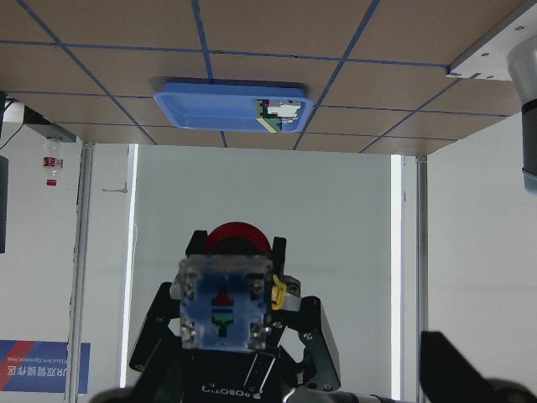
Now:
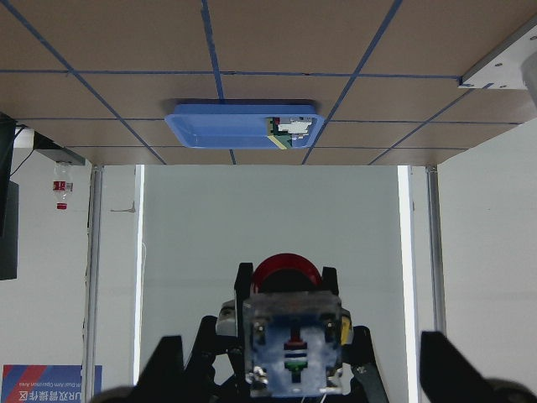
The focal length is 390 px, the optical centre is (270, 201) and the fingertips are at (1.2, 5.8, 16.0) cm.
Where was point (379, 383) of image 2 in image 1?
[325, 350]
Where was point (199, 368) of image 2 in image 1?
[155, 330]
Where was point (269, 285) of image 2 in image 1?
[216, 251]
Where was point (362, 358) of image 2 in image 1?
[309, 325]
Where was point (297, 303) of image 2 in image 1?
[230, 264]
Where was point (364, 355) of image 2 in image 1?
[311, 322]
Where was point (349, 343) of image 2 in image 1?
[296, 310]
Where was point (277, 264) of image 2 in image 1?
[227, 231]
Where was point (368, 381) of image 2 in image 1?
[315, 348]
